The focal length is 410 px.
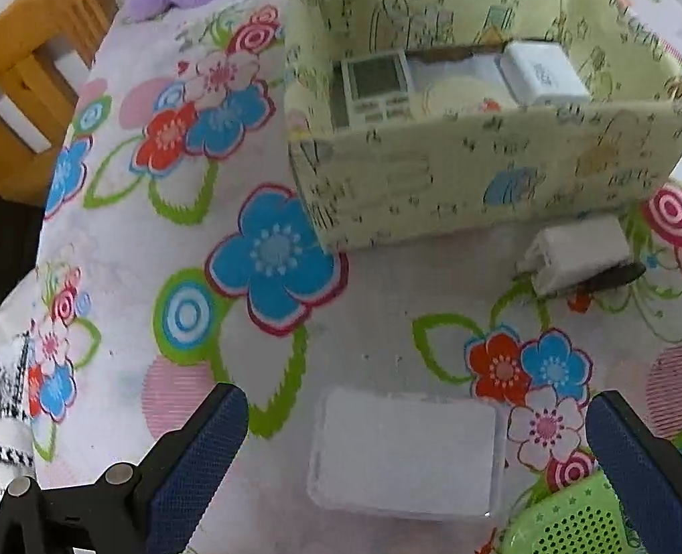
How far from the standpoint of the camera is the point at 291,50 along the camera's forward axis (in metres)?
0.16

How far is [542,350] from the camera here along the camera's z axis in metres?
0.19

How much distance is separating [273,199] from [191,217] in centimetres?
5.8

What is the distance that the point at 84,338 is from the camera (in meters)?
0.24

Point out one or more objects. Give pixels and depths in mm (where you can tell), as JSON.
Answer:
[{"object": "remote control", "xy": [373, 90], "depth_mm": 236}, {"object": "clear flat case", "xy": [406, 456]}, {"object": "green speaker", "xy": [575, 536], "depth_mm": 149}, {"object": "pale green patterned fabric box", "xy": [477, 177], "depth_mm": 164}, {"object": "white plug adapter", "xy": [578, 251], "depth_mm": 172}]

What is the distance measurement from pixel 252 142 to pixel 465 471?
0.24 meters

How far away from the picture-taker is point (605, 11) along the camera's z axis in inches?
6.72

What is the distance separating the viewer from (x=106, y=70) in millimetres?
350

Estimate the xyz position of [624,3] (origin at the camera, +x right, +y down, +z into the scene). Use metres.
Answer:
(0.156, -0.162, 0.156)

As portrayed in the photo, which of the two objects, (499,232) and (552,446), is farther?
(499,232)

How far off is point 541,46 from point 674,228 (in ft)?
0.51

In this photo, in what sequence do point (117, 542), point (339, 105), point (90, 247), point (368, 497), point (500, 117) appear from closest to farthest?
point (117, 542)
point (500, 117)
point (368, 497)
point (339, 105)
point (90, 247)

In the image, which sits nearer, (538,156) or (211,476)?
(211,476)

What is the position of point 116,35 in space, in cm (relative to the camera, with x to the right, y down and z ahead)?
(-28.4, -27.8, 37.7)

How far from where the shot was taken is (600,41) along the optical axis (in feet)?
0.61

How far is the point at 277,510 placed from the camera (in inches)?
7.35

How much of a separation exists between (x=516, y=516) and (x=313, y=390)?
0.12 m

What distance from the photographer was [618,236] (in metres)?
0.17
